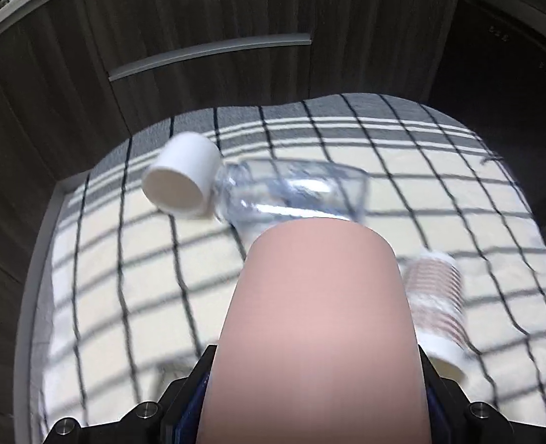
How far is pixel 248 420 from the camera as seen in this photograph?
0.06m

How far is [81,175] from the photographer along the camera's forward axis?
1.01 m

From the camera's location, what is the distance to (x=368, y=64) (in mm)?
830

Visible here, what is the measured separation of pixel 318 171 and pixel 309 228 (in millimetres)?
149

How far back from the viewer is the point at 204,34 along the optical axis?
72.0 centimetres

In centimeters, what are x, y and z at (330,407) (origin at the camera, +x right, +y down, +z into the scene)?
(1.2, 4.1, 5.7)

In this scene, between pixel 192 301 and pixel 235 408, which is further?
pixel 192 301

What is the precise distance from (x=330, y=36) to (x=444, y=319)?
848 millimetres

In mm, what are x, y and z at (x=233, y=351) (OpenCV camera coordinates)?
(-12, 36, 80)

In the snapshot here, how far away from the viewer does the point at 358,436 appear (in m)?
0.05

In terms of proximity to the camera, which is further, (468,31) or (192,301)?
(468,31)

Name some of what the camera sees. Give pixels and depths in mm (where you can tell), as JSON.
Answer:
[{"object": "checked cloth", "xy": [118, 292], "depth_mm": 260}, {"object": "clear bottle", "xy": [287, 198]}, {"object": "white cup", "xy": [182, 175], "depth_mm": 260}, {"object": "houndstooth cup", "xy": [436, 302], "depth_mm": 172}, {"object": "pink cup", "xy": [312, 382], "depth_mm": 62}]

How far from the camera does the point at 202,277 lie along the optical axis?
265 mm

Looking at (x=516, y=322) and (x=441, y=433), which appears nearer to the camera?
(x=441, y=433)

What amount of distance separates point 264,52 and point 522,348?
0.89m

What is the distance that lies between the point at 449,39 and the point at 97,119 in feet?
3.65

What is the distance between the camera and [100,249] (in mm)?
292

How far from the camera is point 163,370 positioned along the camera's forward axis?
215 millimetres
